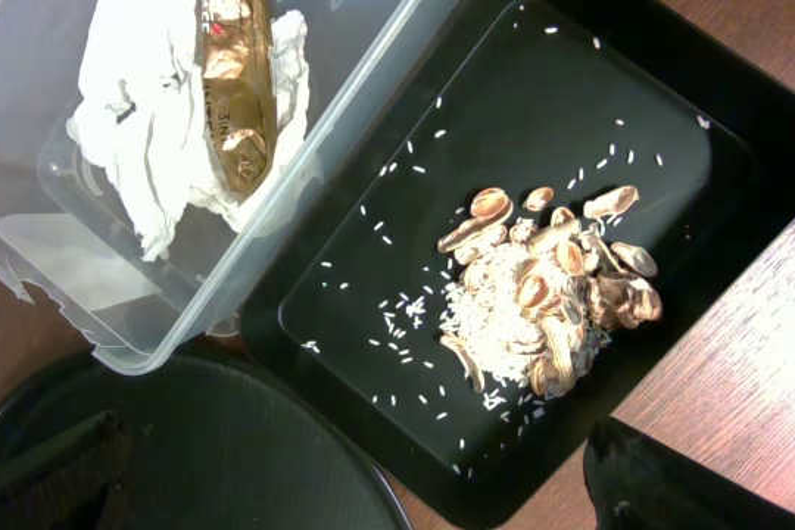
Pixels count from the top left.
Taken left-right from the claw, the black tray located at x=538, y=90 is located 10 cm to the right.
In the pointing direction, the distance still to close between the jaws and the black tray located at x=538, y=90 is 22 cm.
In the end effector frame, the vertical misalignment between the approach axis and the black tray located at x=538, y=90 is 5 cm up.
